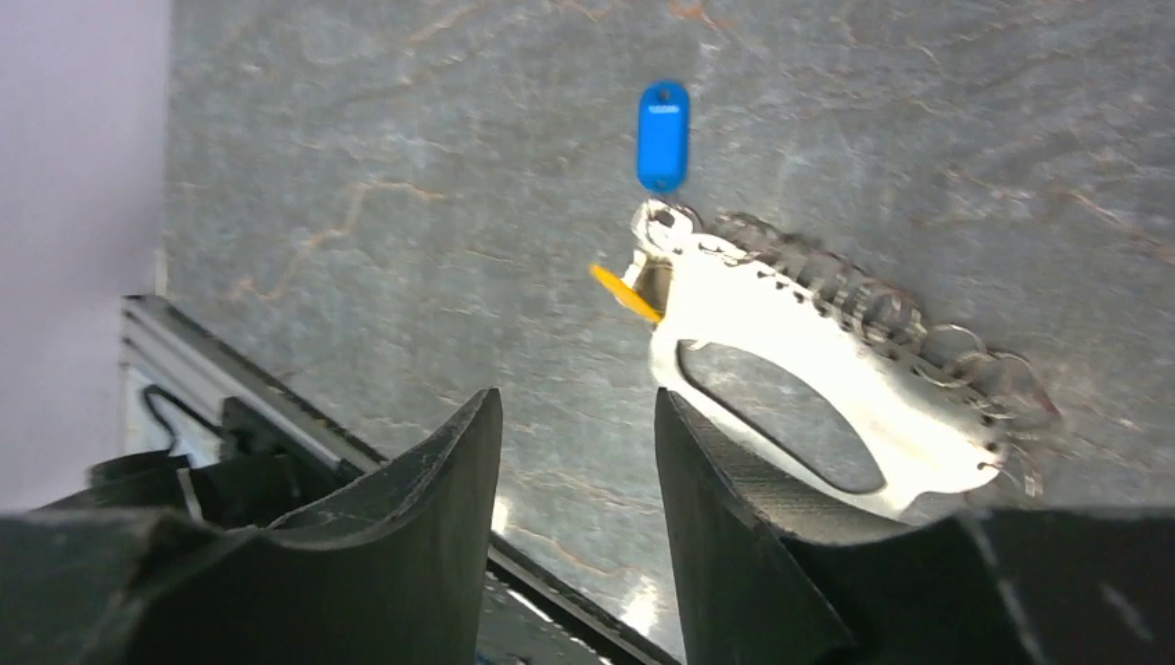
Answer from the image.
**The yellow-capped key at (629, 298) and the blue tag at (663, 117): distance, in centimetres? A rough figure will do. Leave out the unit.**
8

